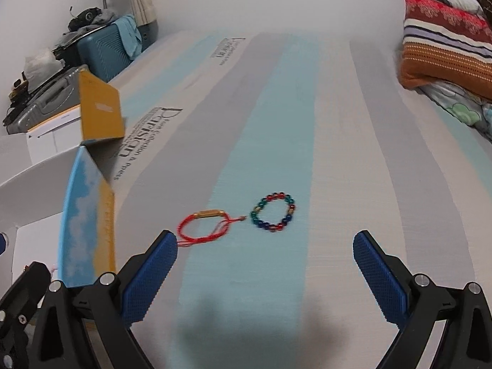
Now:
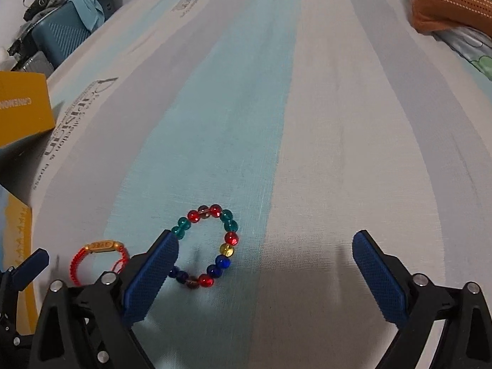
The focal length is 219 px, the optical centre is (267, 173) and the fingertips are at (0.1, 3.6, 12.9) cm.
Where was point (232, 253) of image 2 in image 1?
[293, 214]
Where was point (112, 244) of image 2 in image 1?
[217, 211]
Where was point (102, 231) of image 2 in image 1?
[205, 205]
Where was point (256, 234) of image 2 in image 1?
[304, 207]
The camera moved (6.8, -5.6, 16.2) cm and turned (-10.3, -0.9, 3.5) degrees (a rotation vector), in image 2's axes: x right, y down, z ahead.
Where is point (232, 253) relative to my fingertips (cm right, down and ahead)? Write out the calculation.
Match in image 1: (293, 214)
Lens distortion: small
Without the rotation = (293, 214) rotated by (10.3, 0.9, -3.5) degrees = (297, 172)
Disparity in y = 172 - 253 = -81 px
Pixels from centre = 172 - 173 = -1 px
Depth = (focal length × move down - pixels from centre × move ahead) / disparity = (219 × (-5.6) - (-1) × 16.2) / (-81) = (-1226.4 - (-16.2)) / (-81) = -1210.2 / (-81) = 14.9 cm
Right of the camera ≈ -2.5 cm
Down from the camera ≈ 5.8 cm
Offset = (right, down, depth) - fingertips = (-2.5, 5.8, 14.9) - (0.1, 3.6, 12.9) = (-2.6, 2.2, 2.0) cm
Would the fingertips close on that exact spot? no
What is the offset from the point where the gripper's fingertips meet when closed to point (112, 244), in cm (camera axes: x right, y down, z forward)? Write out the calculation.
Match in image 1: (217, 211)
Lens distortion: too large to triangulate
Estimated depth ≈ 14.3 cm
Right of the camera ≈ -13.1 cm
Down from the camera ≈ 6.0 cm
Offset = (right, down, depth) - fingertips = (-13.1, 6.0, 14.3) - (0.1, 3.6, 12.9) = (-13.2, 2.4, 1.4) cm
Would the fingertips close on that exact spot? no
